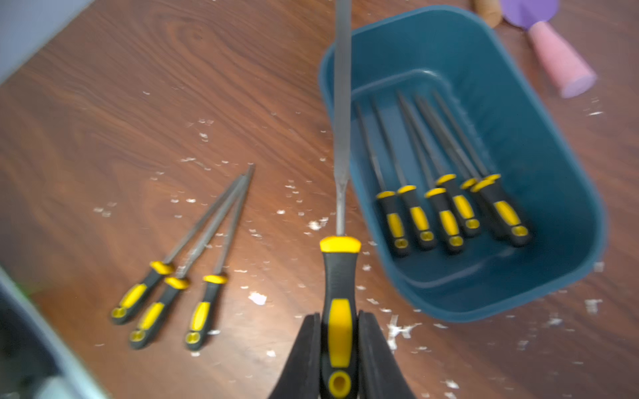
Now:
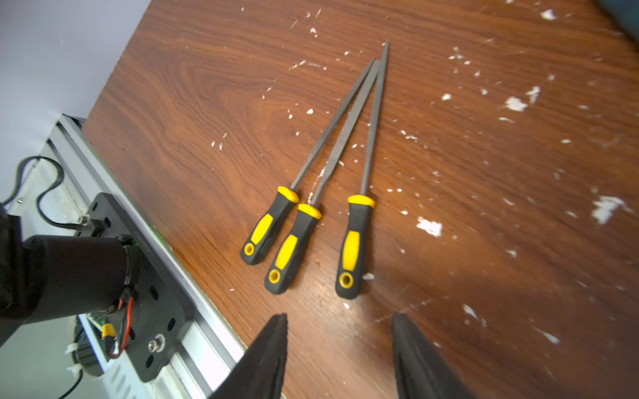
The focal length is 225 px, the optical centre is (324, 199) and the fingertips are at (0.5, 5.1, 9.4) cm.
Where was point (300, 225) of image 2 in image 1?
[168, 294]
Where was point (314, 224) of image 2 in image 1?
[179, 293]
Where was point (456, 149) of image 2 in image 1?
[280, 247]
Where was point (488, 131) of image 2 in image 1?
[299, 240]
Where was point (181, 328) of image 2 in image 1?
[38, 383]
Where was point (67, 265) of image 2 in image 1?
out of view
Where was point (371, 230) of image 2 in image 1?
[220, 299]
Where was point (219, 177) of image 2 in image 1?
[100, 241]
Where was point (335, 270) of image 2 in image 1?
[185, 330]
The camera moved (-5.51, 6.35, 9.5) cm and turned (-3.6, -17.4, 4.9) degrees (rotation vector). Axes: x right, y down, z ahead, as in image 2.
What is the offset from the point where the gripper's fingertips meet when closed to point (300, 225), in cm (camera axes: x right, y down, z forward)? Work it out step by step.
Same point in image 1: (168, 294)
Lens distortion: small, but non-square pixels can throw off triangulation
Estimated depth ~ 16.2 cm
Right of the camera ~ -1.7 cm
Down from the camera ~ 1.7 cm
Offset = (right, down, depth) - fingertips = (-1.7, 1.7, 16.2) - (0.5, 5.1, 9.4) = (-2.2, -3.4, 6.8) cm
Between the fingers? no
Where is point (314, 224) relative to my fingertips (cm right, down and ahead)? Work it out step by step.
Same point in image 1: (179, 293)
Lens distortion: small, but non-square pixels can throw off triangulation
Estimated depth ~ 16.4 cm
Right of the camera = (x - centre x) * depth / focal length = (314 - 324) * 16.4 / 225 = -0.7 cm
Down from the camera = (y - centre y) * depth / focal length = (224 - 199) * 16.4 / 225 = 1.8 cm
Offset = (right, down, depth) - fingertips = (-0.7, 1.8, 16.4) - (0.5, 5.1, 9.4) = (-1.2, -3.3, 7.0) cm
Between the fingers? no
